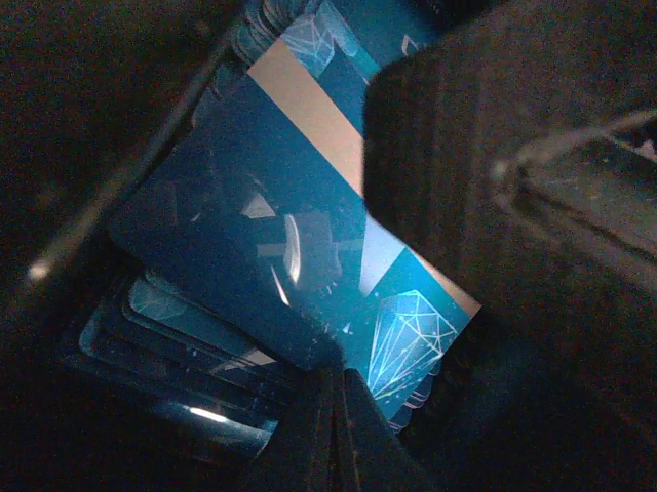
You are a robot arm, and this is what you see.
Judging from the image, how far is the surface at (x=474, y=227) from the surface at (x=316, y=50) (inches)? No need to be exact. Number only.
2
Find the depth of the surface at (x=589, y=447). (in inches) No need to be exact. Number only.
3
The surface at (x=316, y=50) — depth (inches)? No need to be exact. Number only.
3
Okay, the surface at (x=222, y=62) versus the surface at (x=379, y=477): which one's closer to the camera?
surface at (x=379, y=477)
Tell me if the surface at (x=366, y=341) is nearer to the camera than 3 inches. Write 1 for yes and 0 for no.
0
